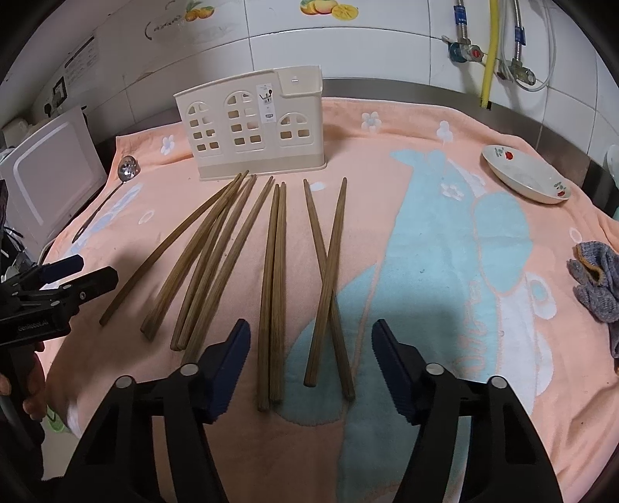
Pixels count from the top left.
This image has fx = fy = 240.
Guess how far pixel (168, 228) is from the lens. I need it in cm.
It's roughly 24.4 centimeters from the lens.

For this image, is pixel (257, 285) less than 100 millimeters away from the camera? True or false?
false

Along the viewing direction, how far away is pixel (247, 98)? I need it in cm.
Looks like 22.7 centimeters.

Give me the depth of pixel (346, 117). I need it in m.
Maybe 0.365 meters.

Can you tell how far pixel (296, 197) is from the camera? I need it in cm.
Pixel (296, 197) sits about 25.9 centimeters away.

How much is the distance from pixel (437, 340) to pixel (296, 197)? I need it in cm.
20.1 centimeters or so.

